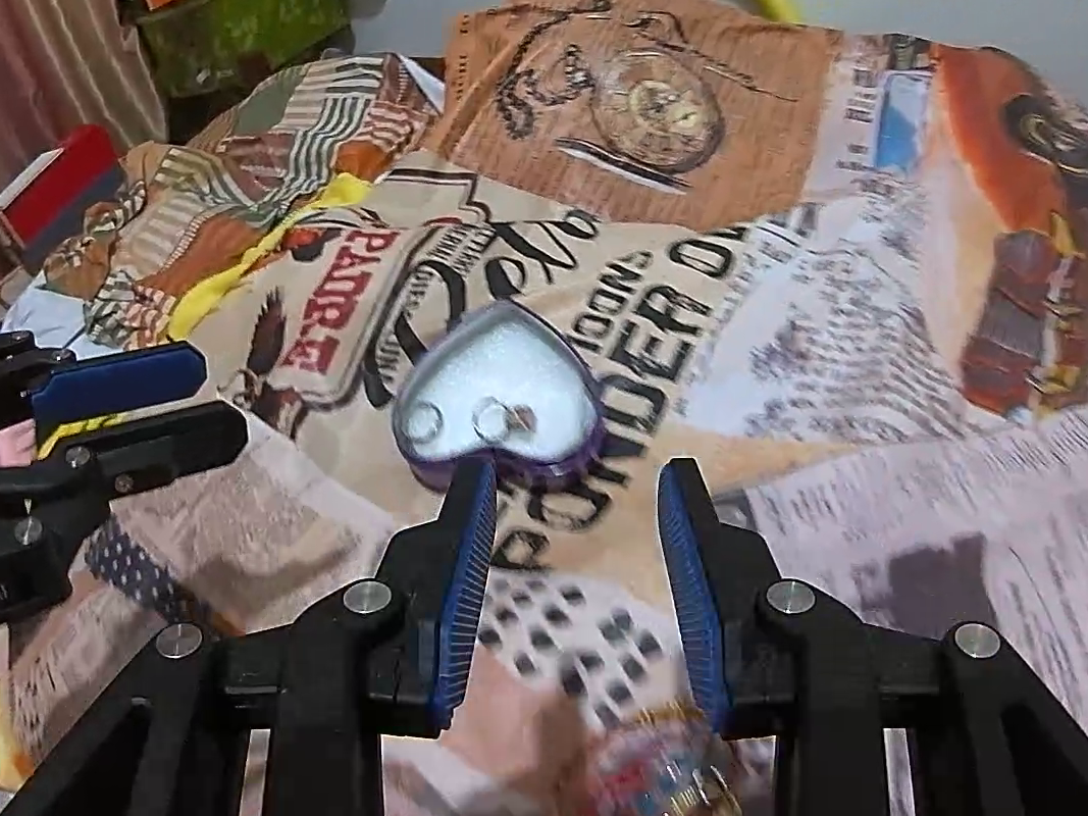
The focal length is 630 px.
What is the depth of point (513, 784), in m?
0.17
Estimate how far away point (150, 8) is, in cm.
111.5
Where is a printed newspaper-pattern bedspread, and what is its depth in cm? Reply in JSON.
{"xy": [894, 363], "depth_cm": 29.8}
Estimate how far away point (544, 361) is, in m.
0.32
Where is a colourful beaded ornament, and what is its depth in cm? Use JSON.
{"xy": [660, 782], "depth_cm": 16.9}
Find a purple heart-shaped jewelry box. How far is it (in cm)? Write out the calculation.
Pixel: (500, 399)
Endpoints: (420, 478), (572, 351)
Apparent span = √((572 − 420)² + (478 − 351)²) = 198 px
Real span ≈ 9.9 cm
Depth = focal length × real span / apparent span = 630 × 9.9 / 198 = 31.5 cm
